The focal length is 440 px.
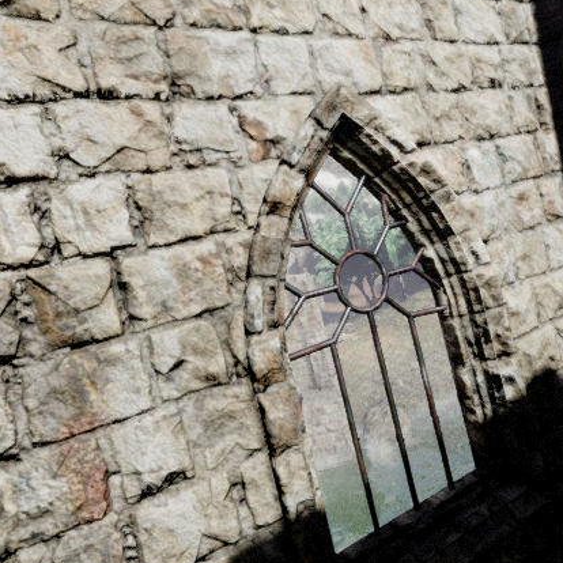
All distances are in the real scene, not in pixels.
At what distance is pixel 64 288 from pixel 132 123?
0.95 meters

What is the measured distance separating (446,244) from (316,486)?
200 centimetres

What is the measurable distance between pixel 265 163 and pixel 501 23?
2872 mm

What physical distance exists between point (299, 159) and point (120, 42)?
46.6 inches

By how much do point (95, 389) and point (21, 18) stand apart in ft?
6.18

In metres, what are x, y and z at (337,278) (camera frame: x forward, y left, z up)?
(3.06, -0.41, 0.03)

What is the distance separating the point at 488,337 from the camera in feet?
10.9

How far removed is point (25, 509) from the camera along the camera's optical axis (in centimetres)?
203

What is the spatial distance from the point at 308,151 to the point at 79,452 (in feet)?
6.94

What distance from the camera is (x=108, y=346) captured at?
223cm

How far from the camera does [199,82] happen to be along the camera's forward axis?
8.43ft

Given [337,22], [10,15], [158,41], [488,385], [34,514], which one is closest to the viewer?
[34,514]

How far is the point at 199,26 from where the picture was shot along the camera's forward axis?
2.61 meters

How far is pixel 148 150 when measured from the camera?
241 cm

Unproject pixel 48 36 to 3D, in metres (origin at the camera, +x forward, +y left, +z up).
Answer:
(2.26, 1.18, 1.26)

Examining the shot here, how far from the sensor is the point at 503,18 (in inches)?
151

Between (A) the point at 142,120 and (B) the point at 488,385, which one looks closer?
(A) the point at 142,120

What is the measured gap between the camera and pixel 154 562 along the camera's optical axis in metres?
2.22

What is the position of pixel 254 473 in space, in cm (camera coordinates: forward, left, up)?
(247, 14, -107)

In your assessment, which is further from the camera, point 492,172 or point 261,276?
point 492,172

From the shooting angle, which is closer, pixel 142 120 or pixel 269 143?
pixel 142 120

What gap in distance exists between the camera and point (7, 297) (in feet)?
6.83

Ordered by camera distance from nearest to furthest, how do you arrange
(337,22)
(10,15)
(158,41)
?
(10,15), (158,41), (337,22)
